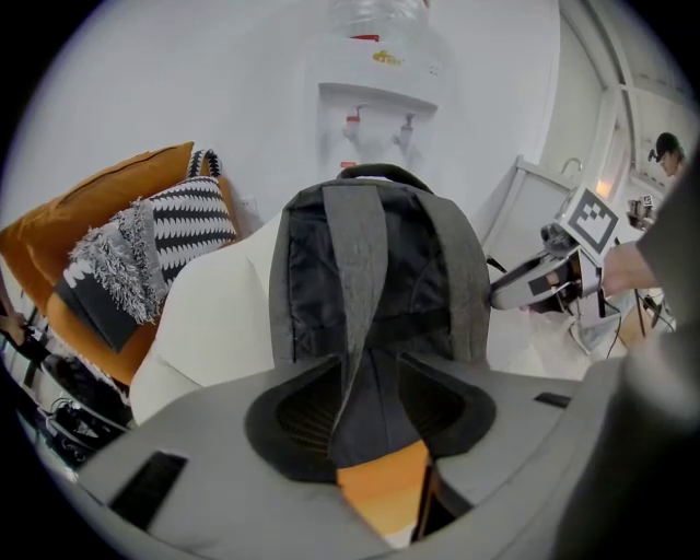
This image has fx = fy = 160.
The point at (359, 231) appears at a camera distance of 14 cm.
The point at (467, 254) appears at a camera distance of 20 cm.
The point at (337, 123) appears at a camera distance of 24 cm.
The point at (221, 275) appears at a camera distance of 22 cm.
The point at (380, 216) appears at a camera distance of 14 cm.
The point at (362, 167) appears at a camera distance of 18 cm.
